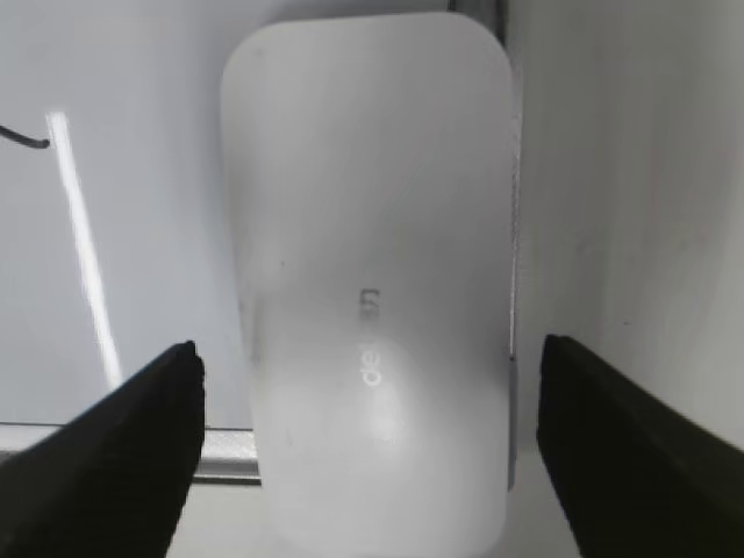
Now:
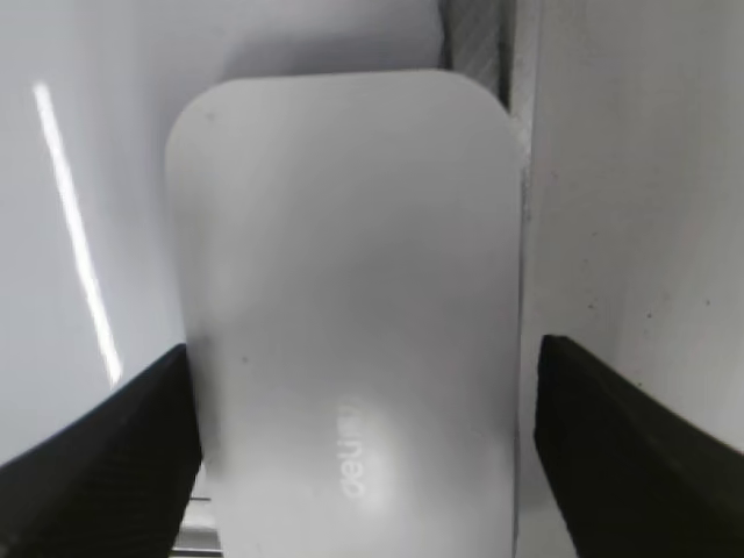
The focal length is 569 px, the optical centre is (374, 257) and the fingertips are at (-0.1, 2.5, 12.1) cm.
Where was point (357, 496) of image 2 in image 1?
[375, 385]
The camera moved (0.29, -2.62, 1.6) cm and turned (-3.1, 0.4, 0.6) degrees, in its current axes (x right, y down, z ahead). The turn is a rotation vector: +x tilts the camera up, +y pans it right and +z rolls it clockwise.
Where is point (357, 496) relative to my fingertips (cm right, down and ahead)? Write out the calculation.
Same point in image 1: (375, 385)
Lens distortion: small
With the camera's turn undone = (375, 385) rotated by (3.1, -0.4, -0.6) degrees = (372, 353)
Parallax in y = 353 - 496 = -143 px
Pixels from centre = 353 - 257 = 96 px
Depth = (focal length * move down - pixels from centre * move ahead) / parallax = (569 * (-2.62) - 96 * 1.6) / (-143) = (-1490.78 - 153.6) / (-143) = -1644.38 / (-143) = 11.5 cm
Right of the camera = (x - centre x) * depth / focal length = (357 - 374) * 11.5 / 569 = -0.3 cm
Down from the camera = (y - centre y) * depth / focal length = (496 - 257) * 11.5 / 569 = 4.8 cm
Offset = (right, down, depth) - fingertips = (-0.3, 4.8, 11.5) - (-0.1, 2.5, 12.1) = (-0.2, 2.3, -0.6) cm
Would closing now pinch that exact spot? maybe
